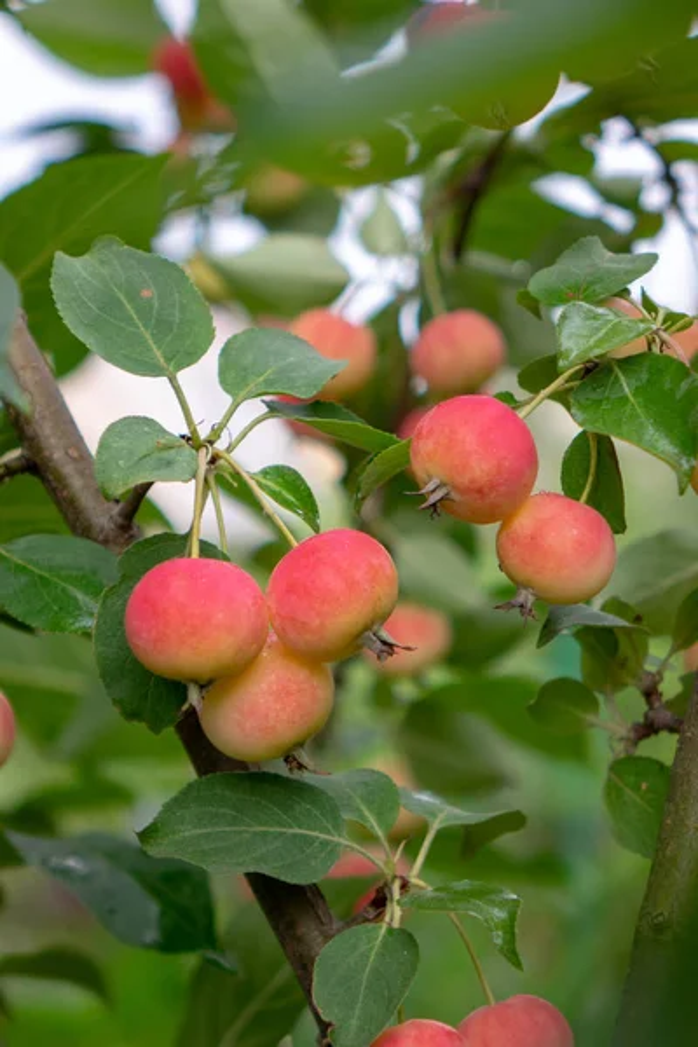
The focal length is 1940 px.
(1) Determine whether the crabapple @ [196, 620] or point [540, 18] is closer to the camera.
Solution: Point [540, 18].
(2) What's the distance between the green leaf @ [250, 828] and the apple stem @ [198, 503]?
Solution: About 7.7 centimeters.
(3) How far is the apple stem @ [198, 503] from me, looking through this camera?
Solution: About 43.2 centimeters.
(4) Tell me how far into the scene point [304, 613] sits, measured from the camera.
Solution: About 41.7 centimeters.
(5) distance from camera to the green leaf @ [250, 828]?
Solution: About 44.8 centimeters.
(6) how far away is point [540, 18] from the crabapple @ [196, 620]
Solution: About 20.3 centimeters.
